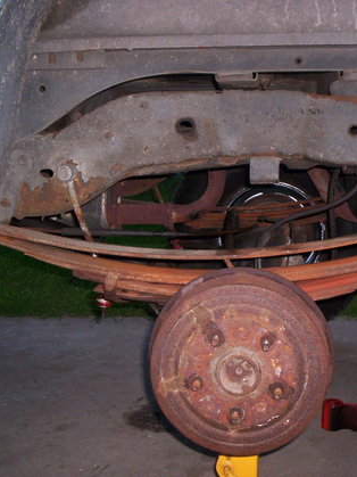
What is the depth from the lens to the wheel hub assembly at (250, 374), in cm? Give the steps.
Opposite edges: (239, 268), (239, 457)
True span parallel to the image plane ≈ 32.0 cm
Span in the image = 457 − 268 = 189 px
Focal length ≈ 680 px
Depth = focal length × true span / span in the image = 680 × 32.0 / 189 = 115.1 cm
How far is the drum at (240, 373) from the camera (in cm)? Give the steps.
Opposite edges: (240, 268), (240, 456)
True span parallel to the image plane ≈ 32.0 cm
Span in the image = 456 − 268 = 188 px
Depth = focal length × true span / span in the image = 680 × 32.0 / 188 = 115.7 cm
